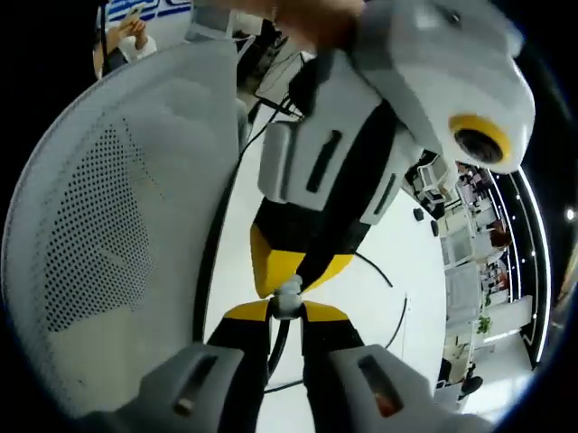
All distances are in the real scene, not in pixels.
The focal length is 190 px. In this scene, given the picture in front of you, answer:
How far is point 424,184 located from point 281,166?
2.850 meters

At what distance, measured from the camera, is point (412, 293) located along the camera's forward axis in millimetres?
512

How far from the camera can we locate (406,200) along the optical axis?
72.2cm

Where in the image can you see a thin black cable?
[279, 350]

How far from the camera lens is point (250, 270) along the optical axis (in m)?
0.282

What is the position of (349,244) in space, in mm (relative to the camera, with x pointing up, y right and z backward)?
(-15, 35, -105)

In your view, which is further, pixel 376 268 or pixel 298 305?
pixel 376 268

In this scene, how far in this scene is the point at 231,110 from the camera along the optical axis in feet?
0.790

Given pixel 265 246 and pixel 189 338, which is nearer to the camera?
pixel 265 246

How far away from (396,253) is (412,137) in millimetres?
552

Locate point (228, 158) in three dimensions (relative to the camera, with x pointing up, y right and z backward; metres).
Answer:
(0.103, -0.102, -0.302)

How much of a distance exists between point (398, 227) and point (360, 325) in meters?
0.382

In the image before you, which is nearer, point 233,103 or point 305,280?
point 305,280

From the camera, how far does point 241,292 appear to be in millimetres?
262

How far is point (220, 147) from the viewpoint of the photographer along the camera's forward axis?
258 mm

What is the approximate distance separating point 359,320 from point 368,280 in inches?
3.97

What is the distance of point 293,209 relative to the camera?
0.233 feet

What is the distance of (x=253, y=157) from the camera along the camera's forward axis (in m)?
0.362
